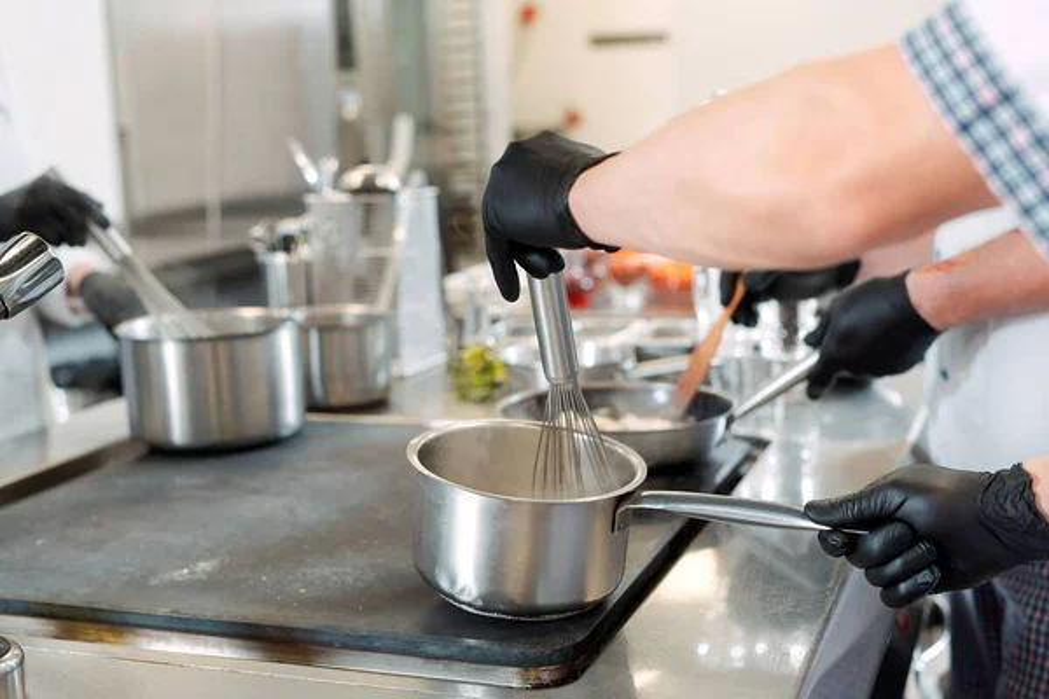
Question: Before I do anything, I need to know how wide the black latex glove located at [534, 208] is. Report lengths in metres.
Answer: approx. 0.11 m

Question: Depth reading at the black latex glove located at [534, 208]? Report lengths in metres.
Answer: approx. 1.27 m

